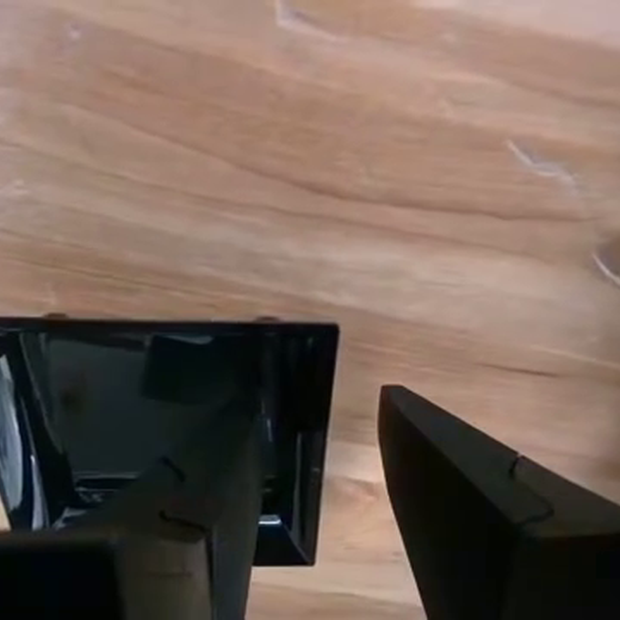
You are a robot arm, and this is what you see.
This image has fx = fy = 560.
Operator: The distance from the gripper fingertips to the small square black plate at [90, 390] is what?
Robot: 4.6 cm
